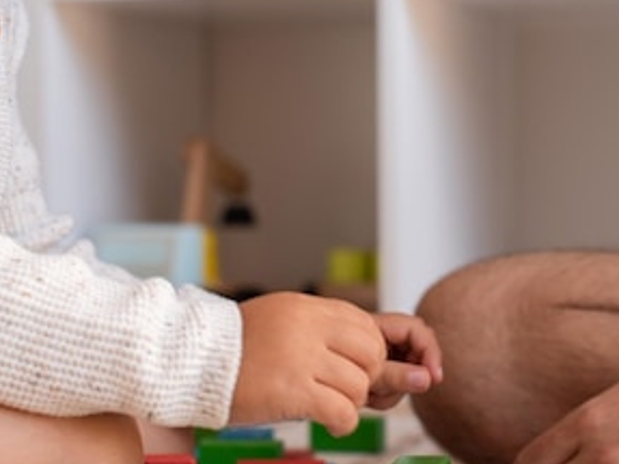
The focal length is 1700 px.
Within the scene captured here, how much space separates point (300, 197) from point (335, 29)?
9.2 inches

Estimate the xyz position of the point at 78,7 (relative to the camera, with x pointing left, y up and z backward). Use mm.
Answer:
(265, 258, -1957)

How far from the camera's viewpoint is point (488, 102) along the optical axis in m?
2.10

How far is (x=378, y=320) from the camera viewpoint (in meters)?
1.02

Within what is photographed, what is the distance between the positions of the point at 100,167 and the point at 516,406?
3.20ft

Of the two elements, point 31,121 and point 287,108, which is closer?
point 31,121

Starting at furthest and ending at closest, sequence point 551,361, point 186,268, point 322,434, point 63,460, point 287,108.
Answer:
point 287,108
point 186,268
point 322,434
point 551,361
point 63,460

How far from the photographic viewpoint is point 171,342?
2.77 ft

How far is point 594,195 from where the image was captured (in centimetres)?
218

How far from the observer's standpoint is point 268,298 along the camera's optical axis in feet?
2.94

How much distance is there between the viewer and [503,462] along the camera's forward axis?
1172mm

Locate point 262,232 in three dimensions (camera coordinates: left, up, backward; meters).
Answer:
(0.06, 0.00, -2.33)

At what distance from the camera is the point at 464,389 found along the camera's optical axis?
1154mm

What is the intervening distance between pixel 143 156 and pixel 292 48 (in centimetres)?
29

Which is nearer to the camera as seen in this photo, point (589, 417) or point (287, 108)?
point (589, 417)

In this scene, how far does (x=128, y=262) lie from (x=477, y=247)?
16.8 inches

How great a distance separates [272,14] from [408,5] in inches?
13.7

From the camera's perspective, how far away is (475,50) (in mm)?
2029

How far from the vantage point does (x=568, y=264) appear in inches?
46.0

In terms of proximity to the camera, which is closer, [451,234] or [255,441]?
[255,441]

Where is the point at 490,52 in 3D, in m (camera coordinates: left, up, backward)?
(-0.23, 0.22, -2.11)

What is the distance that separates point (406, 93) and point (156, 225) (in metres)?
0.37

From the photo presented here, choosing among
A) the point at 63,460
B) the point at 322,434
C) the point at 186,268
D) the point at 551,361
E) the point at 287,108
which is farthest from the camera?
the point at 287,108
